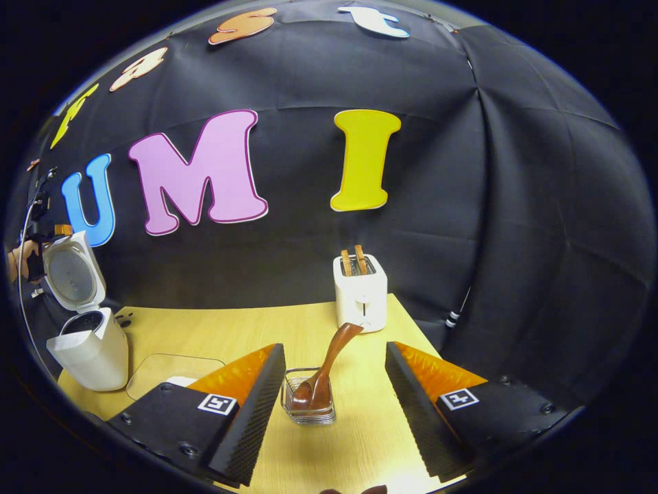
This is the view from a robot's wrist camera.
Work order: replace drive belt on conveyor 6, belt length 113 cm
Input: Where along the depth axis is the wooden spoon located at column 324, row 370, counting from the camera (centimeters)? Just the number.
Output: 26.3
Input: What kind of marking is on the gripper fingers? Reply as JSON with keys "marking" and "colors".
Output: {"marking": "square fiducial-style tag", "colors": ["black", "white"]}
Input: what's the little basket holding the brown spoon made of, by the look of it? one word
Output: Metal
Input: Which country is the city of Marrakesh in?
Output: Morocco
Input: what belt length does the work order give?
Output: 113 cm
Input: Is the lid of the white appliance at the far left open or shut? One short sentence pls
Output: The lid is open.
